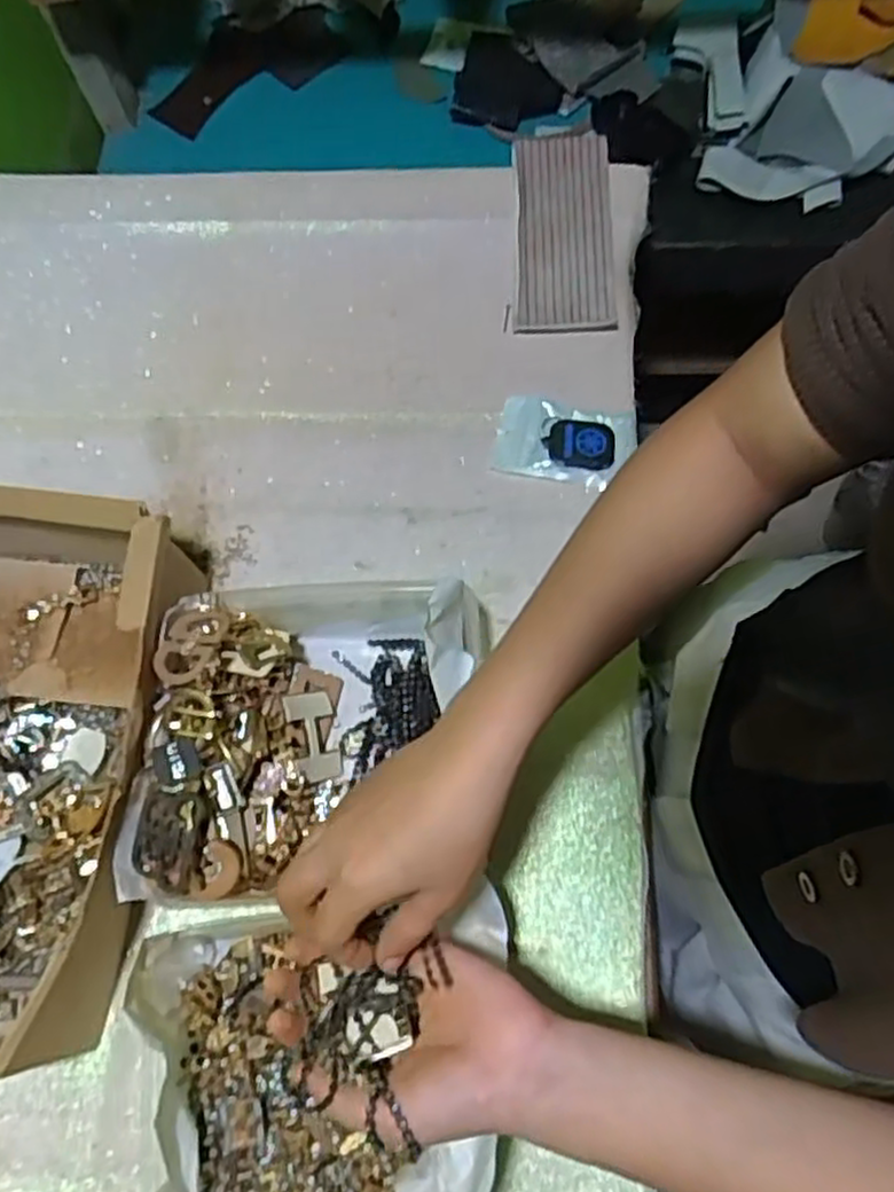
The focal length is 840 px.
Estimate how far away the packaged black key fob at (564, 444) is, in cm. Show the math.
Opposite edges: (496, 429), (634, 450)
Actual size ≈ 10.7 cm
Size in pixels = √((634 - 496)² + (450 - 429)²) = 140 px
Distance from the camera = focal length · actual size / size in pixels = 840 · 10.7 / 140 = 64.2 cm
